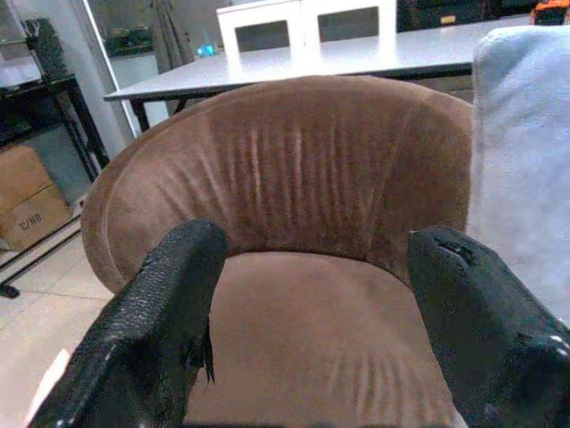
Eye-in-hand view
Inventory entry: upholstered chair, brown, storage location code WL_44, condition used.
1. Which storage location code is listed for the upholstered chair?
The storage location code listed is WL_44.
2. Calculate the distance from the point at (525, 54) to the sofa seat seen at (313, 331). Report lengths in mm. Just the number.
524
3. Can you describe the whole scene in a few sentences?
A brown upholstered chair fills the middle of the view, with two dark gripper fingers reaching in from the bottom and a pale cloth on the right. Behind it is a long light-topped table with dark and white items on it. A cardboard box sits at the left, above a light tiled floor.
4. I want to know how far the point at (488, 317) is from the camera. Report lengths in mm. Just the number.
66
5. which one closer to camera, the sofa seat seen at (313, 331) or the point at (146, 343)?
point at (146, 343)
6. In terms of distance to the camera, which is greater: the point at (269, 138) or the point at (525, 54)?
point at (269, 138)
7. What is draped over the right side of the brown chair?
A pale, towel-like cloth is draped over the right side of the chair.
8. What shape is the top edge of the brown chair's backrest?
The top edge of the backrest is a broad, rounded curve.
